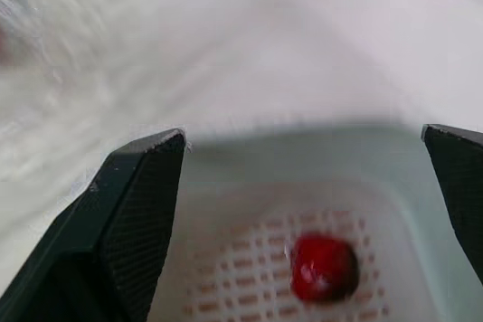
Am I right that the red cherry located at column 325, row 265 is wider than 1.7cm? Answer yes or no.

Yes.

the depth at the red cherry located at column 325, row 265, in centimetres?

16.8cm.

